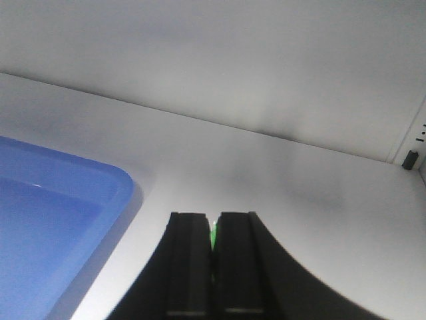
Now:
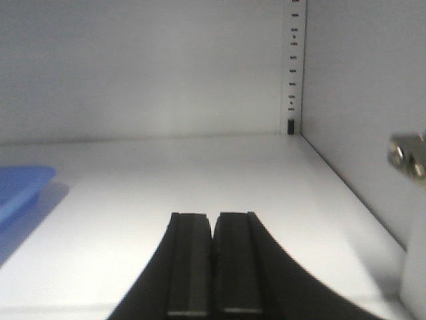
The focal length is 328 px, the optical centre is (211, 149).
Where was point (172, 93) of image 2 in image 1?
[274, 83]
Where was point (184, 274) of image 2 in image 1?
on the gripper
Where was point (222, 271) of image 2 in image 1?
on the gripper
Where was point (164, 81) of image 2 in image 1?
[270, 66]
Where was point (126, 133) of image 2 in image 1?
[208, 112]
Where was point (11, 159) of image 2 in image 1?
[85, 122]
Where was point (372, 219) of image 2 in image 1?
out of view
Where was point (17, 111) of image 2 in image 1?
[97, 59]
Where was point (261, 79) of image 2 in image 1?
[394, 94]
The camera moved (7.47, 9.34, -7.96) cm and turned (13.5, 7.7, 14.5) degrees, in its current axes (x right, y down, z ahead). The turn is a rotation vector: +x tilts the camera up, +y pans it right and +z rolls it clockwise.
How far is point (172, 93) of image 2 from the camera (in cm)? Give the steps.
Match in image 1: (274, 83)
Lens distortion: small
With the camera's turn undone = (274, 83) rotated by (-13.5, -7.7, -14.5) degrees = (220, 153)
Parallax in y = 153 - 93 = 60 px
Pixels from centre = 153 - 149 = 4 px
Depth = (focal length · move down - pixels from centre · move ahead) / parallax = (328 · 9.34 - 4 · (-7.96)) / 60 = (3063.52 - (-31.84)) / 60 = 3095.36 / 60 = 51.6 cm
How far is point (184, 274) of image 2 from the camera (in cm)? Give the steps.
Match in image 1: it moves with the camera, so can't triangulate
Estimated depth ≈ 8.3 cm
